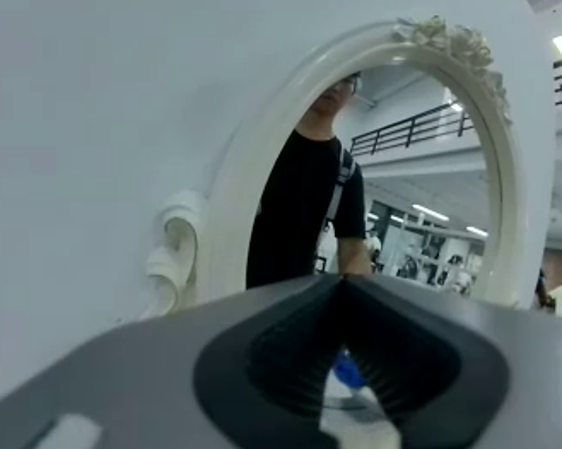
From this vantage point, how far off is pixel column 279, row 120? 26.5 cm, roughly.
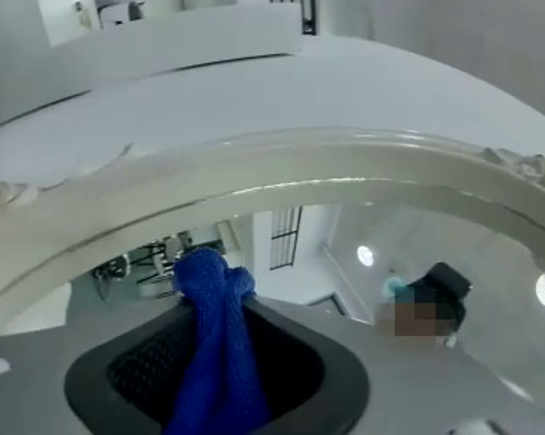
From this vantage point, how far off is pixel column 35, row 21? 39.2 cm, roughly.
